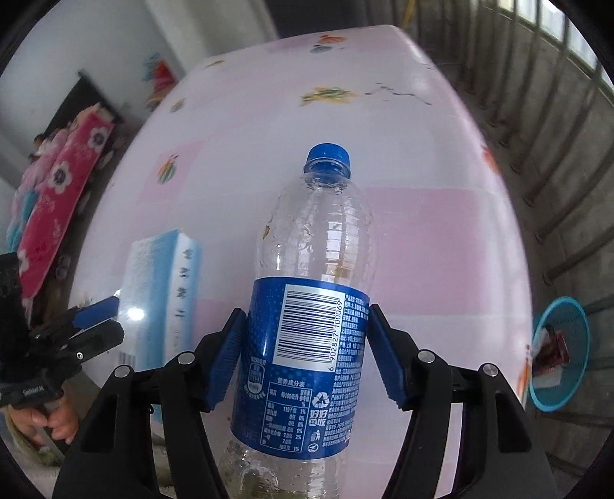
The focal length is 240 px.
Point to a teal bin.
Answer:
(560,353)

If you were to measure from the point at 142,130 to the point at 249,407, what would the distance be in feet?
1.805

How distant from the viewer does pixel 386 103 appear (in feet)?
0.712

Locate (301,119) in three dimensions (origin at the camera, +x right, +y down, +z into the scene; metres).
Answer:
(-0.005, -0.149, 0.236)

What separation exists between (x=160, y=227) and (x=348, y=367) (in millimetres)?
241

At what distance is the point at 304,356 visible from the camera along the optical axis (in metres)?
0.082

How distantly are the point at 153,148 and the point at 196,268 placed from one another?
27.8 centimetres

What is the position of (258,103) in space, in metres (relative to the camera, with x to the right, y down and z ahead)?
(-0.064, -0.206, 0.277)

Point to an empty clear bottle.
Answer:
(319, 238)

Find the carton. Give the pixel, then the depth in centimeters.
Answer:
(161, 292), 15.8 centimeters

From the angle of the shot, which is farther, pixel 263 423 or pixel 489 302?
pixel 489 302

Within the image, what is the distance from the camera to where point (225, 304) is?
0.173 meters

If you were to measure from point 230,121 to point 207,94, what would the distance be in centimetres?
16.2

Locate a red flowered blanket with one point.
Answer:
(58,192)

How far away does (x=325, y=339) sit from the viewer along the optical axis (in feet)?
0.282

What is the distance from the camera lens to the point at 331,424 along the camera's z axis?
0.074m

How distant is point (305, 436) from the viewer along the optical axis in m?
0.069

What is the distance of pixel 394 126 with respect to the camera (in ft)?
0.657

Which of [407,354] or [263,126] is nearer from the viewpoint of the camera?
[407,354]

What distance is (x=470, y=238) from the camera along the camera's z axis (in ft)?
0.469

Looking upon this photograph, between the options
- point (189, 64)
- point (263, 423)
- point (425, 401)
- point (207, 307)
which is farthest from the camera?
point (189, 64)
